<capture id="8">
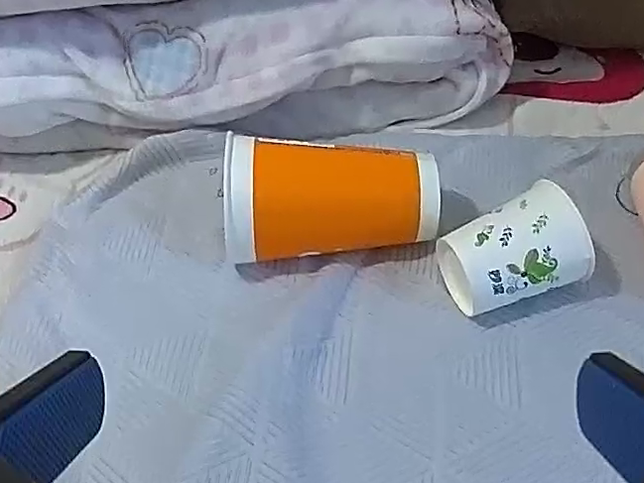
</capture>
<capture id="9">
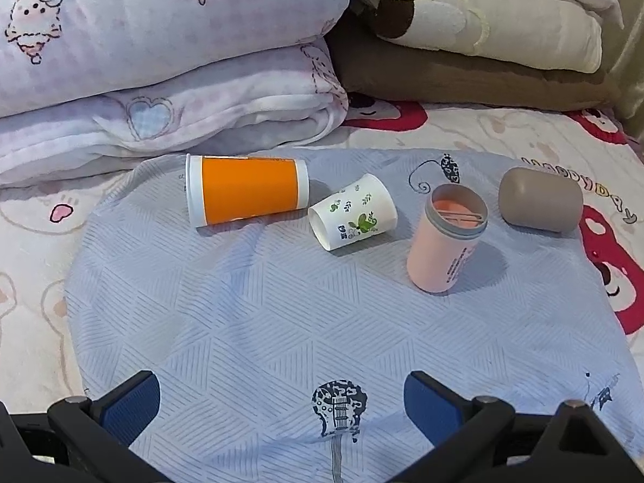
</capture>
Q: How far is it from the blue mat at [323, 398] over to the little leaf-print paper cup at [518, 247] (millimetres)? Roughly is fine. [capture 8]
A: Roughly 143 millimetres.
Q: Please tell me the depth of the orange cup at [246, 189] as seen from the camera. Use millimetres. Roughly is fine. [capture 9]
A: 433 millimetres or so.
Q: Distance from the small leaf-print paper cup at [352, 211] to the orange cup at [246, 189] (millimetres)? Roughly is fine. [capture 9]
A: Just about 116 millimetres.
